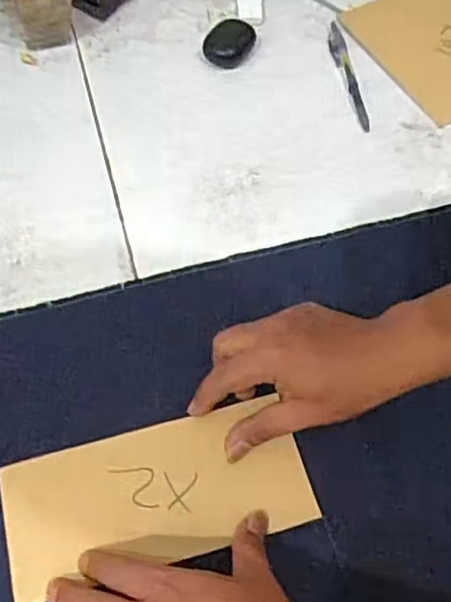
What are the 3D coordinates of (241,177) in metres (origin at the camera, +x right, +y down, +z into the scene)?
(0.014, -0.112, 0.583)

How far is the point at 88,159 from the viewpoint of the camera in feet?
1.973

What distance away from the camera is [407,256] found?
21.70 inches

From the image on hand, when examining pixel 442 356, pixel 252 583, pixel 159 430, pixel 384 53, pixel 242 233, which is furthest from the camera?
pixel 384 53

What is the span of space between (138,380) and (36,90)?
326 mm

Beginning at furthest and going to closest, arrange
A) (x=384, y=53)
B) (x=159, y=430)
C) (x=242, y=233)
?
(x=384, y=53)
(x=242, y=233)
(x=159, y=430)

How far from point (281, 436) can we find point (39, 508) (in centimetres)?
17.3

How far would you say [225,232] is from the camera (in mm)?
553

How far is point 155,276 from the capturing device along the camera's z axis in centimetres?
53.0

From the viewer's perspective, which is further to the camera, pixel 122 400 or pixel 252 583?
pixel 122 400

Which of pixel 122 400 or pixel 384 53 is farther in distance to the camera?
pixel 384 53

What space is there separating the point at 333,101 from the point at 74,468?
415 mm

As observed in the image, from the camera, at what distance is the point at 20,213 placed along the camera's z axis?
1.829ft

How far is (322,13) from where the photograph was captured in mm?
692

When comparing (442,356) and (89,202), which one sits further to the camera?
(89,202)

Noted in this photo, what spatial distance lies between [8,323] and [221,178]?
8.93 inches

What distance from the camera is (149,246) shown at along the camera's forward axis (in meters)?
0.542

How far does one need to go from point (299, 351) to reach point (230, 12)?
43.7cm

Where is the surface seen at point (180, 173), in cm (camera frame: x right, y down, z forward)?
(-4.1, -11.7, 59.0)

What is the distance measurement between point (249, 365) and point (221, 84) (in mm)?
345

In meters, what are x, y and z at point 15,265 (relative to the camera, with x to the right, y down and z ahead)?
(-0.176, -0.029, 0.531)

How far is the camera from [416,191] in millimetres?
581

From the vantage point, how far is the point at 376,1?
69.5 centimetres
